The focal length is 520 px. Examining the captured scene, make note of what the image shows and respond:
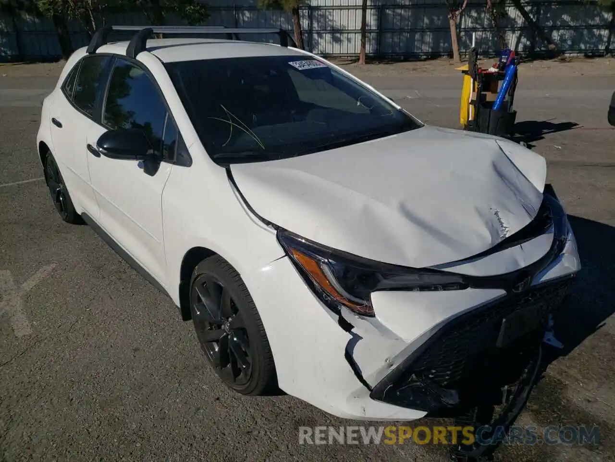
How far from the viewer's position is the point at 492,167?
2.82 meters

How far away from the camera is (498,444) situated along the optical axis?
2.46 meters

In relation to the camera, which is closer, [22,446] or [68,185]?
[22,446]

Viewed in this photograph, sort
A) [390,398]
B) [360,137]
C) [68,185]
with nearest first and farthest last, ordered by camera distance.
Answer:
1. [390,398]
2. [360,137]
3. [68,185]

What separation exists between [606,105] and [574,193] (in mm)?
6896

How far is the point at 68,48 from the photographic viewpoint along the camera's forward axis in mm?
21047

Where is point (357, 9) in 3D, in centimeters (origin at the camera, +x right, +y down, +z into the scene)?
(201, -891, 2114)

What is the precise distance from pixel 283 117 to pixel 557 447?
233 cm

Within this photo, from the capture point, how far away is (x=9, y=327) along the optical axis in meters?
3.42

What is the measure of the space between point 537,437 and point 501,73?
673 cm

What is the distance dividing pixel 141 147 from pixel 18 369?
1.47 meters

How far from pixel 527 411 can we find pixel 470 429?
36 centimetres

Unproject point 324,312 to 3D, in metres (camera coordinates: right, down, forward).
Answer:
(0.07, 0.33, 2.11)

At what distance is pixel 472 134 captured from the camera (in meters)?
3.44

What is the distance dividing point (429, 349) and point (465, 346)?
8.7 inches

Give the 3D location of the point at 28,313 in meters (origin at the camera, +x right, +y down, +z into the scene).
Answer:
(-1.91, 0.56, 3.60)

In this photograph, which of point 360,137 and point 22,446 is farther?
point 360,137

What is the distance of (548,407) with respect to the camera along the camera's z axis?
8.81ft

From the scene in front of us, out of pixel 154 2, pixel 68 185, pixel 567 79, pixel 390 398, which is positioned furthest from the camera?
pixel 154 2

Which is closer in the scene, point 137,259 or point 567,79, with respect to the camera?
point 137,259

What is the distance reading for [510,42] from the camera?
69.6ft

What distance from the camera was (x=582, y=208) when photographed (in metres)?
5.32

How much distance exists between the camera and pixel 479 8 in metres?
20.8
